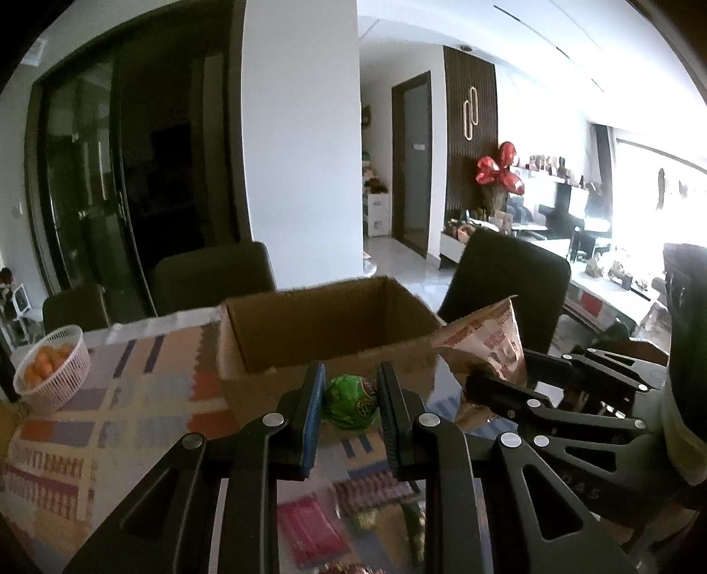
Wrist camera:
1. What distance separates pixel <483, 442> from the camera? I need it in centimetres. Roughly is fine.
7 centimetres.
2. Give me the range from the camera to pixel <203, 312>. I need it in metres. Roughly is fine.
0.61 metres.
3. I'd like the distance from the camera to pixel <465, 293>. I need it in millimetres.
817 millimetres.
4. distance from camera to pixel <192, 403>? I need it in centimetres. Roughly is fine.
36 centimetres.
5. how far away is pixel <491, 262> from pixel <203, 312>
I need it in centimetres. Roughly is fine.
82 centimetres.
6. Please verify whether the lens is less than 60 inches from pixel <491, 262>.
Yep.
